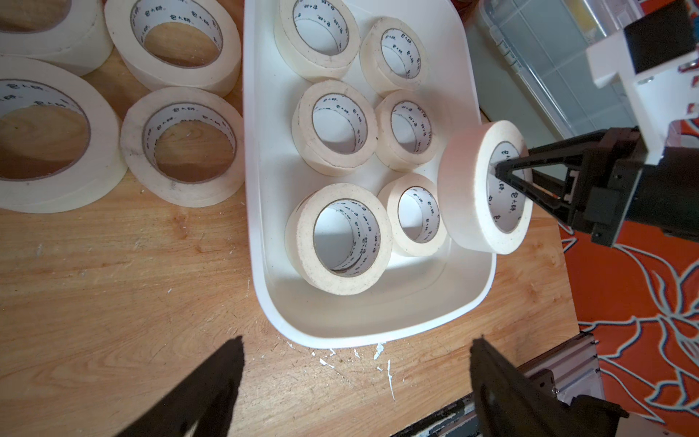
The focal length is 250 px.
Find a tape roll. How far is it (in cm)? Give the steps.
Position in the image: (173, 105)
Endpoints: (182, 87), (182, 205)
Span in pixels = 205 − 87 = 118 px
True span ≈ 11.5 cm
Depth = focal length × true span ÷ span in pixels = 250 × 11.5 ÷ 118 = 24.4 cm
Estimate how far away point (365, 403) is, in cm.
32.4
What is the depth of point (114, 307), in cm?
22.9
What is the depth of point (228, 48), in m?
0.28
